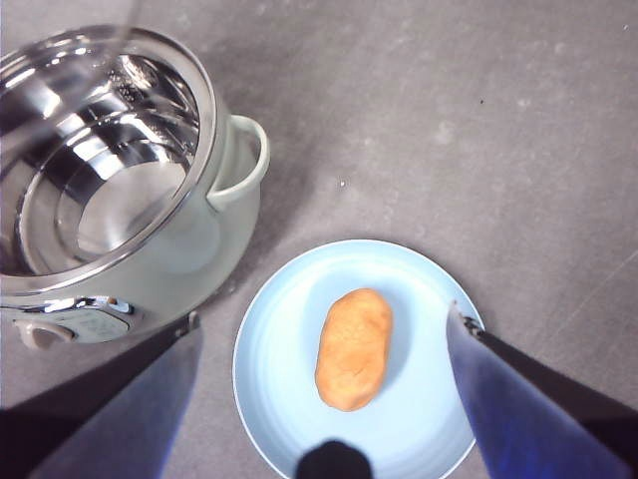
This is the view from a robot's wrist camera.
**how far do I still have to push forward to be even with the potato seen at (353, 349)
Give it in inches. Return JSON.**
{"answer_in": 6.1}

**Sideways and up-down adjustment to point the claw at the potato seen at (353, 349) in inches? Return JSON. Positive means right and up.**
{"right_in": 0.8, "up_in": -4.6}

